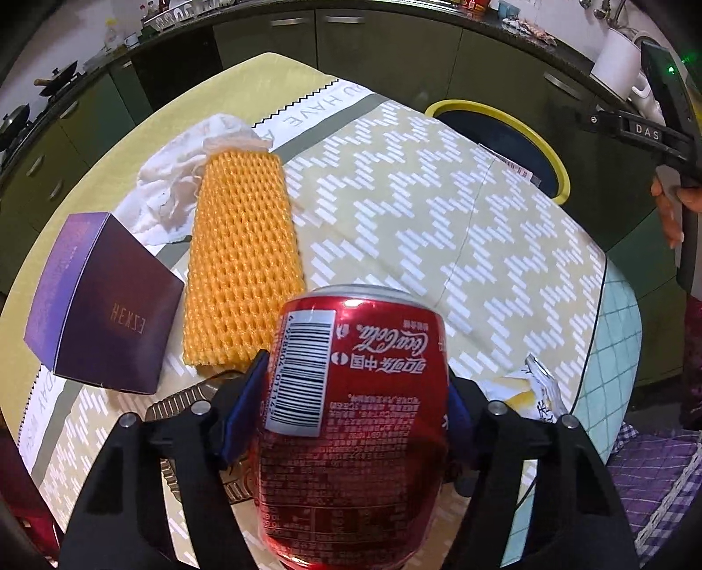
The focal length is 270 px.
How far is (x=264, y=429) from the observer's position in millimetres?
73

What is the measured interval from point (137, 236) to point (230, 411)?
177 millimetres

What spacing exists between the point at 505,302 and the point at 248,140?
0.664 feet

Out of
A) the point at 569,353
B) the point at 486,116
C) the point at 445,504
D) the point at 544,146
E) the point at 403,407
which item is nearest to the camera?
the point at 403,407

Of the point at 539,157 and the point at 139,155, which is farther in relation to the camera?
the point at 539,157

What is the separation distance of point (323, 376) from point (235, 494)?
78 mm

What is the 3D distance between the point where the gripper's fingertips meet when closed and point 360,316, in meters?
0.06

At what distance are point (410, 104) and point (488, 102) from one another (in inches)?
9.45

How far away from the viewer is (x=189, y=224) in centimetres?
16.5

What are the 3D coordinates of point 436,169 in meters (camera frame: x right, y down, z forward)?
(0.069, -0.092, 0.188)

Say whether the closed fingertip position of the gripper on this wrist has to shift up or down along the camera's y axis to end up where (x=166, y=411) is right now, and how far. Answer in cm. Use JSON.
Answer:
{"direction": "down", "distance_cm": 2.4}

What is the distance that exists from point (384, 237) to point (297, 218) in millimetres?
56

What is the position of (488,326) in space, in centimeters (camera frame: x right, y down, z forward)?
(8.1, 2.3, 14.0)

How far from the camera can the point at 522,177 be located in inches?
7.52

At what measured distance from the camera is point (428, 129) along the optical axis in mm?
211

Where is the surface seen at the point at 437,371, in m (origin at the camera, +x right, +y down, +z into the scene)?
(0.029, 0.027, 0.081)

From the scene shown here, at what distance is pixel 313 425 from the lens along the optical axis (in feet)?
0.23

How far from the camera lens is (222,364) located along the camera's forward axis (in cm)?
11.2

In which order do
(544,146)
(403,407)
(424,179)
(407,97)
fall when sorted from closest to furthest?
(403,407), (424,179), (544,146), (407,97)

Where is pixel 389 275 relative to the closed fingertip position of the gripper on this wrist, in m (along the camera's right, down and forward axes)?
(0.024, -0.042, 0.021)

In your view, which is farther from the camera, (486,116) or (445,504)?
(486,116)

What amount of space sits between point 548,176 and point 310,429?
17.79 inches

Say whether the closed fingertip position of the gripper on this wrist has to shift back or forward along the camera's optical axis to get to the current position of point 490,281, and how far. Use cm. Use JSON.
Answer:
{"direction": "forward", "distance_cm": 2.1}

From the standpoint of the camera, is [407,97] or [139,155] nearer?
[139,155]

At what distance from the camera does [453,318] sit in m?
0.14

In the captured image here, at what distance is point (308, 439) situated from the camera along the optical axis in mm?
68

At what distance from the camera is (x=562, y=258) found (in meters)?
0.16
